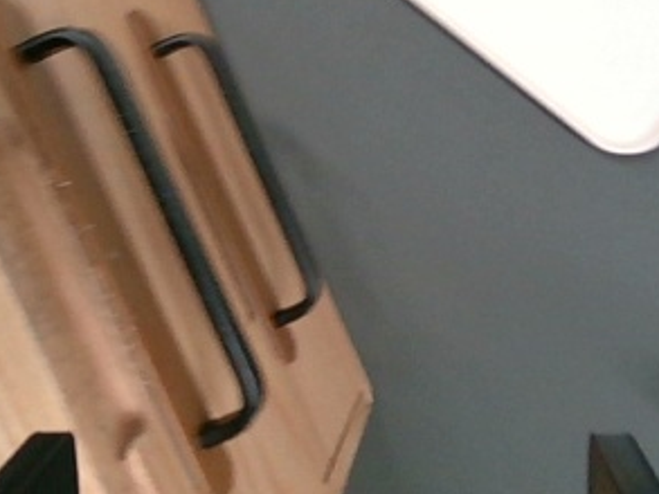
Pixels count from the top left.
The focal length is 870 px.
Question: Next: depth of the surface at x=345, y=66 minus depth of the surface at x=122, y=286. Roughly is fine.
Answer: 25 cm

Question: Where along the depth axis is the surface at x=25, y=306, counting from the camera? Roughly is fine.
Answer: 28 cm

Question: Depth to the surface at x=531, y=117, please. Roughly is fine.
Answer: 56 cm

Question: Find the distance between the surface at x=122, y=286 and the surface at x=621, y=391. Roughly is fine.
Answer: 39 cm

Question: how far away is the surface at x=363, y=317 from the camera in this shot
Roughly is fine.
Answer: 62 cm

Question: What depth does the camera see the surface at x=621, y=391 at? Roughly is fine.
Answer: 60 cm

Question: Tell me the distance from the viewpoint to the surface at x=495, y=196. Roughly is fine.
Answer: 58 cm

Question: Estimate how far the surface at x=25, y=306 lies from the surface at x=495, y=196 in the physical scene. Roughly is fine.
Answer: 37 cm

